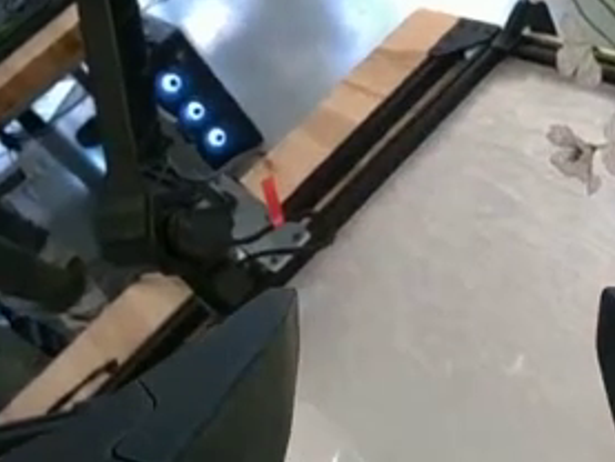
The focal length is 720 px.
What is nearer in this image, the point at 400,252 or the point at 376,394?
the point at 376,394

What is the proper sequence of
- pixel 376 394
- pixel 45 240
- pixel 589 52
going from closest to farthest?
pixel 589 52, pixel 376 394, pixel 45 240

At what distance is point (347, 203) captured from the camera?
0.714 m

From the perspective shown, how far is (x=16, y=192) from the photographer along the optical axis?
2.900 metres

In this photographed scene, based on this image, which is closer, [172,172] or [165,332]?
[172,172]

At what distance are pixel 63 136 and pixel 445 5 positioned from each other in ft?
5.172

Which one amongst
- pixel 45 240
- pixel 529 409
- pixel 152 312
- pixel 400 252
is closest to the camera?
pixel 529 409

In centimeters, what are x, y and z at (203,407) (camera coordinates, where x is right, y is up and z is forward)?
(-1.0, -1.7, 7.0)

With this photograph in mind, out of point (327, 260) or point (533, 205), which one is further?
point (327, 260)

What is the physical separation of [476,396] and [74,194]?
2.356 m

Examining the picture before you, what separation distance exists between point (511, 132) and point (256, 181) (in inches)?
11.63

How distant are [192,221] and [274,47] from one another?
2.456m

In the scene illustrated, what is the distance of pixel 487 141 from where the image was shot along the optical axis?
681 mm

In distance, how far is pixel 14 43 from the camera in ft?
5.359

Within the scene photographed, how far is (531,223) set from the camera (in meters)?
0.589

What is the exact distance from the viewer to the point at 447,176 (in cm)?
67.8

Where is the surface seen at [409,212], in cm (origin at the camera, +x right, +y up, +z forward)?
(9.8, 1.8, 67.6)

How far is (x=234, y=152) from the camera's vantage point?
8.070 ft

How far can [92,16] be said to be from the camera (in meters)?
0.585

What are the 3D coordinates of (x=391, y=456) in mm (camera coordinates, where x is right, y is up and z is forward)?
(63, -164, 528)

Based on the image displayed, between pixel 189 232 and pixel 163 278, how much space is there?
19.4 cm

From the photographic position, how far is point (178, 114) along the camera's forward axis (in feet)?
7.576
